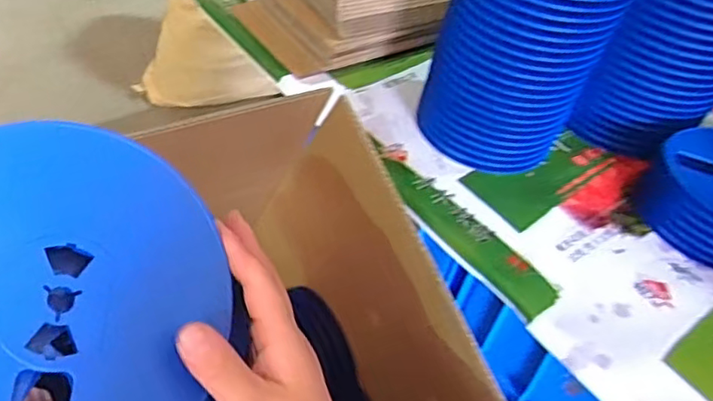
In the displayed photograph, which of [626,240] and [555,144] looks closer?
[626,240]

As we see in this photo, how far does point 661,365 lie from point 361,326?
0.30 metres

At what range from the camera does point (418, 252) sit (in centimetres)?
58.9

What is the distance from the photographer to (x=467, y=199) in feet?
2.40

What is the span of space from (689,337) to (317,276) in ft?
1.33

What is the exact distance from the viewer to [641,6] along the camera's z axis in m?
0.71

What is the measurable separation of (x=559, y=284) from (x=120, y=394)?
503mm

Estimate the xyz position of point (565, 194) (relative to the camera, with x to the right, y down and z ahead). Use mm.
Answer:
(256, -10, 794)

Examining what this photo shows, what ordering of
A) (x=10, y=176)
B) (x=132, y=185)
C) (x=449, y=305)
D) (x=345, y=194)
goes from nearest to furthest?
1. (x=10, y=176)
2. (x=132, y=185)
3. (x=449, y=305)
4. (x=345, y=194)

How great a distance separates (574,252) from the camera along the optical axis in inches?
27.74

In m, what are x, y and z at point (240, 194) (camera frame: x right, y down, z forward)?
(-0.168, -0.010, 0.852)

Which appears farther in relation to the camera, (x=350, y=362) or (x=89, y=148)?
(x=350, y=362)

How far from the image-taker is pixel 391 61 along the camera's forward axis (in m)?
0.94

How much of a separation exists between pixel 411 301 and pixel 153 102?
1018 mm

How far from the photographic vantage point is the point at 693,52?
28.47 inches

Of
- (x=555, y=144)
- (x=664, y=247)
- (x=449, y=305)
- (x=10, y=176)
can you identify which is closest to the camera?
(x=10, y=176)

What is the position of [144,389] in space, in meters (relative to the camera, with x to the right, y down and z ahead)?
(-0.104, 0.092, 0.290)

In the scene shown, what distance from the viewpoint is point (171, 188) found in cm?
31.6

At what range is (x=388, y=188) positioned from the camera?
1.983 ft

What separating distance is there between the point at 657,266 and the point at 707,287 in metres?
0.05

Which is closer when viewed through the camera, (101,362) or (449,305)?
(101,362)

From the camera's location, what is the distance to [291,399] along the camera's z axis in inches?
11.72

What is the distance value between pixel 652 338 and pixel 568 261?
0.342ft
